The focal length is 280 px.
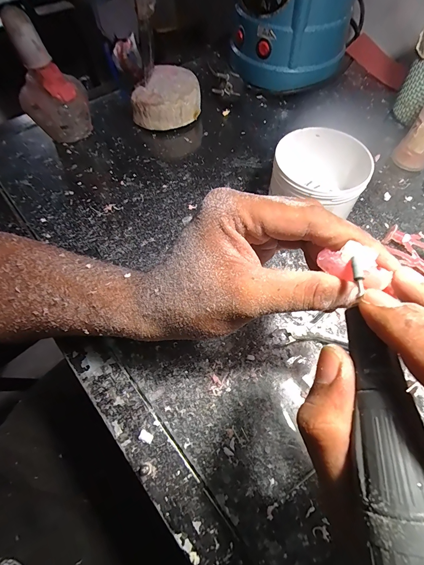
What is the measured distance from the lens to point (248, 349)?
237 mm

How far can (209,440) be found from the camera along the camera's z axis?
20.5cm

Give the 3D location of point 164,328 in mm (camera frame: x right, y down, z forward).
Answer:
(-28, 28, 169)

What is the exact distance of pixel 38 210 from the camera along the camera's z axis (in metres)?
0.33

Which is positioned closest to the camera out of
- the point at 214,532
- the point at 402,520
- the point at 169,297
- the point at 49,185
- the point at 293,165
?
the point at 402,520

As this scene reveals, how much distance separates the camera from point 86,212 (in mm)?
324

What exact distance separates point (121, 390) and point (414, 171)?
1.343ft

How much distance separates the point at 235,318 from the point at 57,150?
0.37 m

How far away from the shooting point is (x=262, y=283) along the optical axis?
0.14 meters

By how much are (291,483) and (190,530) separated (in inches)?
2.94

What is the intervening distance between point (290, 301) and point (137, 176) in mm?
288

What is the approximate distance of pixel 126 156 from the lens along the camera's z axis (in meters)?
0.38

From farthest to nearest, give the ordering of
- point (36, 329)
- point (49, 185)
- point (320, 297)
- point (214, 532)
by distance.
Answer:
point (49, 185), point (36, 329), point (214, 532), point (320, 297)

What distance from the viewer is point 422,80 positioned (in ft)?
1.11

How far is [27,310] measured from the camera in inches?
7.92

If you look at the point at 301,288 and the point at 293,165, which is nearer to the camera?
the point at 301,288

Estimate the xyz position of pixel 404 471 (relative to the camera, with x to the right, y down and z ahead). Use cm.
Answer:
(6.0, 5.9, 8.1)

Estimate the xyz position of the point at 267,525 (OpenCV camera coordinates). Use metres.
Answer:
(0.037, 0.162, 0.177)

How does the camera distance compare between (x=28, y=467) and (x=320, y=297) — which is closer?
(x=320, y=297)

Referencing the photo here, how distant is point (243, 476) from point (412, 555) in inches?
5.51

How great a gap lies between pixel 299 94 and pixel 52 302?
439 millimetres

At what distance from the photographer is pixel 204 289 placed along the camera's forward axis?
0.478ft
